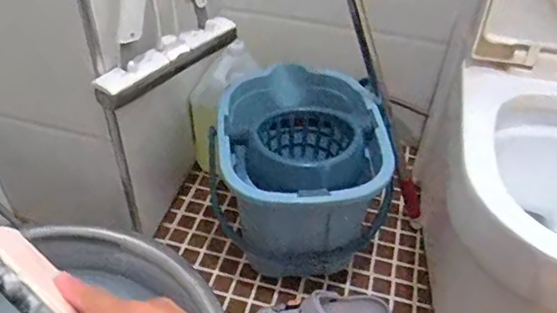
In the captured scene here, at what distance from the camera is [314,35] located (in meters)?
1.149

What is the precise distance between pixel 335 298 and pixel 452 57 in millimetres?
539

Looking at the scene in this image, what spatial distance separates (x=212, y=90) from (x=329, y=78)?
0.251 metres

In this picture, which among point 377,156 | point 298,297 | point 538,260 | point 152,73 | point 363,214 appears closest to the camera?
point 538,260

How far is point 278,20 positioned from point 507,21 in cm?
50.1

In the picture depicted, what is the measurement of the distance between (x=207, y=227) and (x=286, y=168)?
0.321m

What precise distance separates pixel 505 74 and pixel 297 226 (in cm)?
47.0

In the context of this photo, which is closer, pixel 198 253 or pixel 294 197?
pixel 294 197

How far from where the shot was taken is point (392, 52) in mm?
1128

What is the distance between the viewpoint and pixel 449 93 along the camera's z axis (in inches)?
43.90

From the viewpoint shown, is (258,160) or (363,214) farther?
(363,214)

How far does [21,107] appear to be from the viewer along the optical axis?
2.832 feet

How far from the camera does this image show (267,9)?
115.8 cm

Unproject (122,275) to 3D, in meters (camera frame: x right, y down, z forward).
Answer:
(-0.274, 0.209, 0.842)

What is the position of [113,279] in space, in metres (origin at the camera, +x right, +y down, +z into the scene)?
(-0.291, 0.218, 0.846)

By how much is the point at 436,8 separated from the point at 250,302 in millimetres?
662

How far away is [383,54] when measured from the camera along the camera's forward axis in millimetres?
1162

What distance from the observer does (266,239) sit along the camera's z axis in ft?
3.253

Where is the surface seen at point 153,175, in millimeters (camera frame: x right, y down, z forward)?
(-280, 43, 1088)

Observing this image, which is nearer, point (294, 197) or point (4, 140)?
point (294, 197)

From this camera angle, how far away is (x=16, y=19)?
773 millimetres

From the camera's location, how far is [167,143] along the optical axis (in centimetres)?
108.6

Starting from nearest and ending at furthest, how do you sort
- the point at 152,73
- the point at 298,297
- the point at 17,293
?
the point at 17,293 → the point at 152,73 → the point at 298,297
